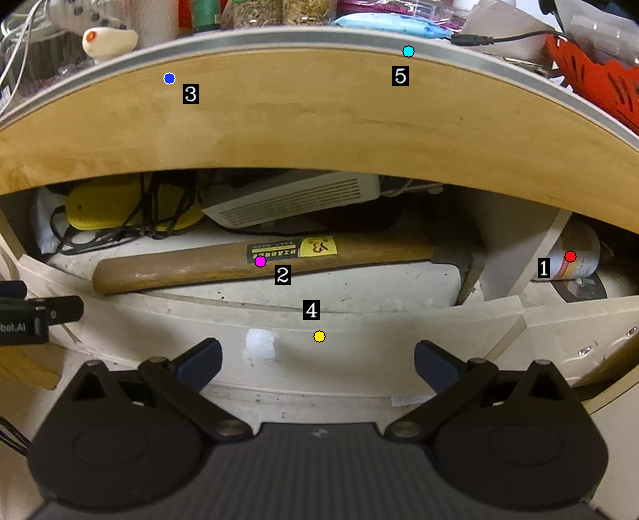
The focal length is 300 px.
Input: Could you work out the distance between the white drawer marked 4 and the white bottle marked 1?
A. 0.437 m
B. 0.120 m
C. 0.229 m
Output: C
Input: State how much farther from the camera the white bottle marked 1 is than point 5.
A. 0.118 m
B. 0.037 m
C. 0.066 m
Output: A
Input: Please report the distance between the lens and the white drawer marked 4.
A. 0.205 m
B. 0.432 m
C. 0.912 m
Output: A
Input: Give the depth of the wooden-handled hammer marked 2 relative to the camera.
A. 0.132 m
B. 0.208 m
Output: B
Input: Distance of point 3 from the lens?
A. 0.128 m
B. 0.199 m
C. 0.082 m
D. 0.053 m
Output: C
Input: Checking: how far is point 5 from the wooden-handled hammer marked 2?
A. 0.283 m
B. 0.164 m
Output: B
